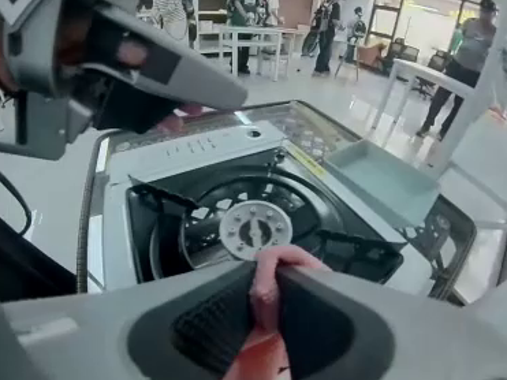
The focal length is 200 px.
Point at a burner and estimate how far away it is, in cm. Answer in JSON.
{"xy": [253, 224], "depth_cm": 19.8}
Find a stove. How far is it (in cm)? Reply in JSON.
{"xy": [189, 202], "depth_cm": 18.4}
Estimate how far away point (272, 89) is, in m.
2.781
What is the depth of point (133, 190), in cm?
20.1
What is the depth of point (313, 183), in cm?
24.4
